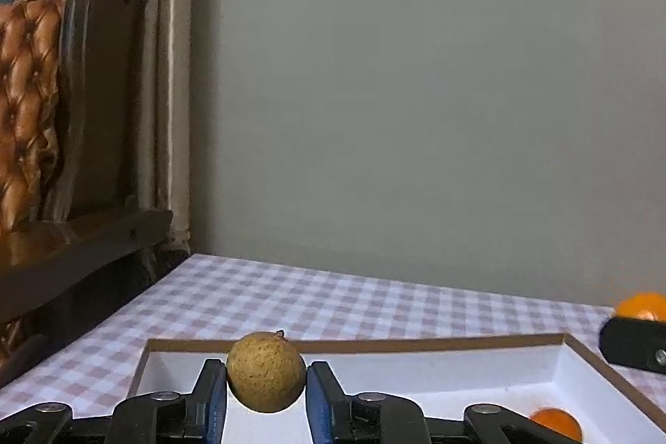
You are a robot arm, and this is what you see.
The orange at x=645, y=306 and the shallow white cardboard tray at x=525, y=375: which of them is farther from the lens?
shallow white cardboard tray
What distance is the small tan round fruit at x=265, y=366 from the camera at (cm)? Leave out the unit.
14.3
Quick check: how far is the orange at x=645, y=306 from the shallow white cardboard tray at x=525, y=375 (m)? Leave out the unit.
0.235
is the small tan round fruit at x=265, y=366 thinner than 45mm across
yes
